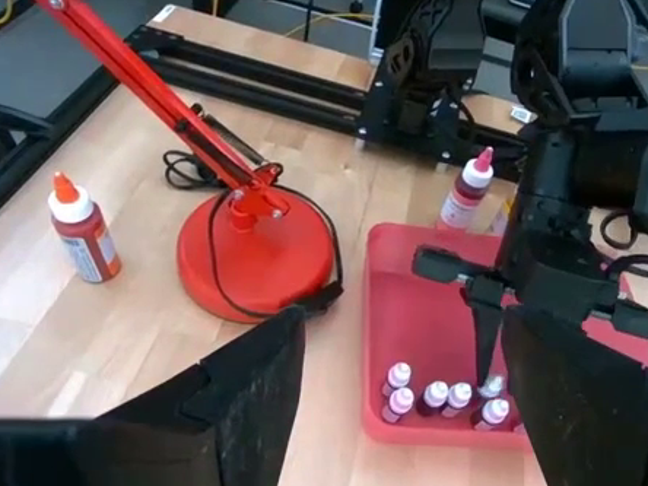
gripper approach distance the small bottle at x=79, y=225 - 24.9 centimeters
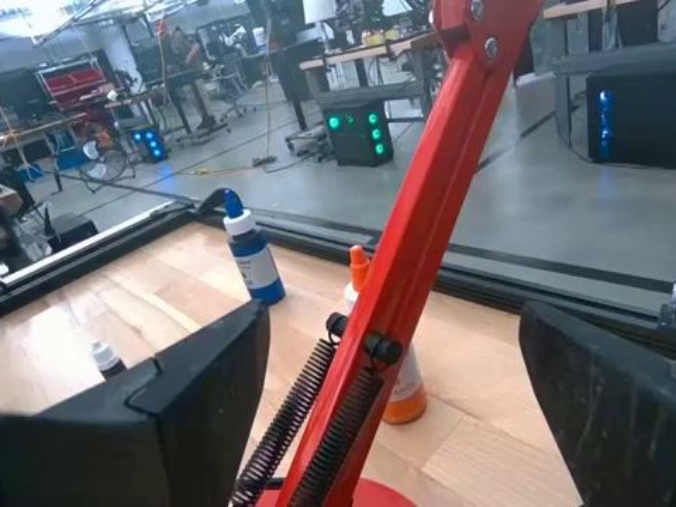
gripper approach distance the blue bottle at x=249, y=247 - 31.0 centimeters
